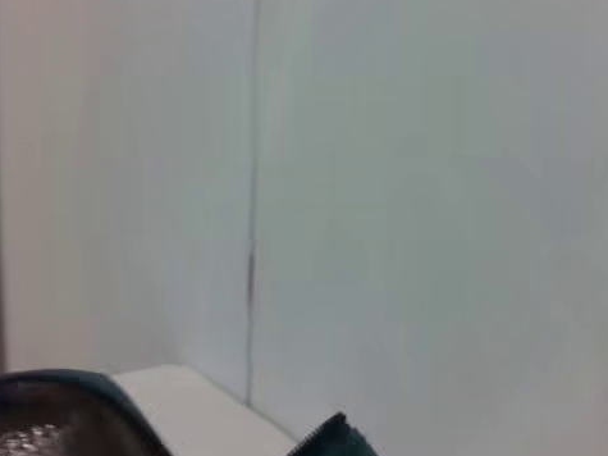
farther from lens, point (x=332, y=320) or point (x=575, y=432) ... point (x=332, y=320)
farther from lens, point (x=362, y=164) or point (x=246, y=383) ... point (x=246, y=383)
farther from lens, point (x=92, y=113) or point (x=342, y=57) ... point (x=92, y=113)
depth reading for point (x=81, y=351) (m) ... 1.15
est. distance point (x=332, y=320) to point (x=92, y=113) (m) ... 0.53
